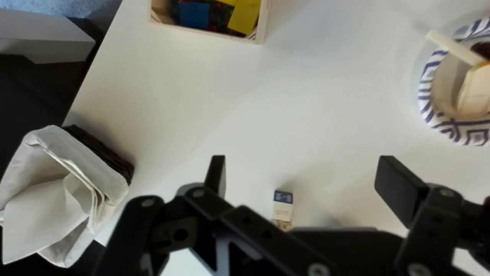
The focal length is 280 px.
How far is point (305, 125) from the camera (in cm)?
39.8
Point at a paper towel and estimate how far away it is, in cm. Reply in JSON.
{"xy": [41, 218], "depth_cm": 40.7}
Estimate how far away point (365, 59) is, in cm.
36.2
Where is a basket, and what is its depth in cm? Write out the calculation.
Location: (102, 150)
Opposite edges: (72, 125), (132, 176)
Apparent size = √((132 - 72)² + (176 - 125)²) = 79 px
Physical size ≈ 11.8 cm
Depth = focal length · physical size / apparent size = 280 · 11.8 / 79 = 41.8 cm
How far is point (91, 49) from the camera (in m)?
1.074
